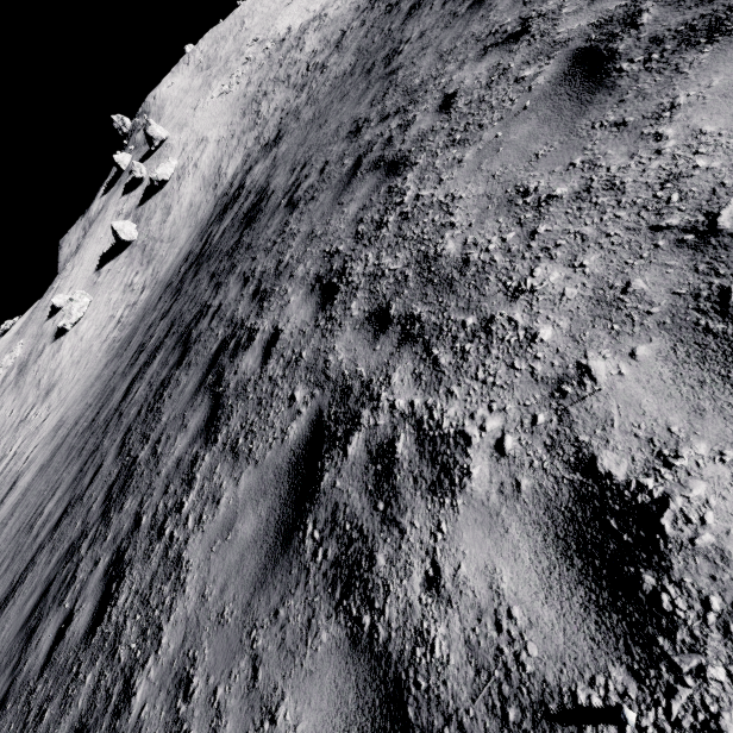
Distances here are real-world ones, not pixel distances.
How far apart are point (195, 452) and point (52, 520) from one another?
6.43m

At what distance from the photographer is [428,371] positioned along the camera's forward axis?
2.52 meters

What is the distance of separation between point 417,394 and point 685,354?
1.35m

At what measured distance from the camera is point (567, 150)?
2.86 meters

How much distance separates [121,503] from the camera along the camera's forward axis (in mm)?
5400

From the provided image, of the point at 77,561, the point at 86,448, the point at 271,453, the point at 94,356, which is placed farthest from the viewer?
the point at 94,356

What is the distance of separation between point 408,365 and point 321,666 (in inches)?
70.0

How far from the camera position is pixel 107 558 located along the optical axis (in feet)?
15.0

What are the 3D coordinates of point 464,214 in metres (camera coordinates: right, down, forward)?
(0.85, -1.31, 3.32)

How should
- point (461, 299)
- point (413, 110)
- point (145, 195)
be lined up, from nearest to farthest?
point (461, 299)
point (413, 110)
point (145, 195)

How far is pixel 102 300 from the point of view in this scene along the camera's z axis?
3321cm

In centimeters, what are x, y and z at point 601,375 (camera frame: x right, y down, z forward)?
(107, 4, 176)

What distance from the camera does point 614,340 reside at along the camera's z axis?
181 centimetres

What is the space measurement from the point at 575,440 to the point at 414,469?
2.76 feet

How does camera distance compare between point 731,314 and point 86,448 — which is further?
point 86,448

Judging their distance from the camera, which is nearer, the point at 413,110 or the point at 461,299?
the point at 461,299

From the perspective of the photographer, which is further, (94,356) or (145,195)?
(145,195)

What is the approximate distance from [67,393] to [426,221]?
31.5m

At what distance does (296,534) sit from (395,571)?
867 millimetres

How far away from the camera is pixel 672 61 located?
2635 millimetres

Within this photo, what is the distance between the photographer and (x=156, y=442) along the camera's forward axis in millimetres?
5924

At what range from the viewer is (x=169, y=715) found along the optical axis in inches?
92.5

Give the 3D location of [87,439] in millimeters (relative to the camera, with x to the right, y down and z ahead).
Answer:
(-8235, 2166, 11096)
